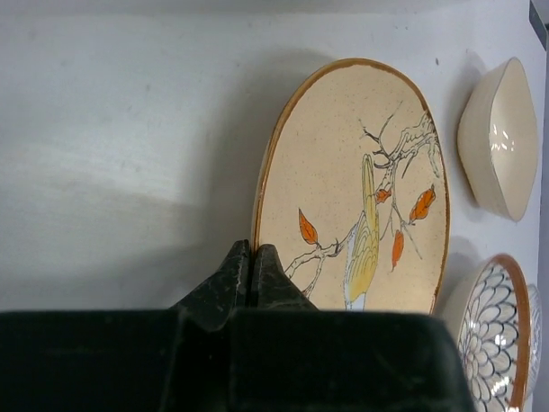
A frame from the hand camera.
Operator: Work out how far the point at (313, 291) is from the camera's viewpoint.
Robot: Approx. 189 mm
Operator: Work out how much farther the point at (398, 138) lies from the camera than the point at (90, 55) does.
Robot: Approx. 100 mm
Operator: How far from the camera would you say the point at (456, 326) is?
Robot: Approx. 267 mm
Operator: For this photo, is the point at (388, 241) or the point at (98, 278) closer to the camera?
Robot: The point at (98, 278)
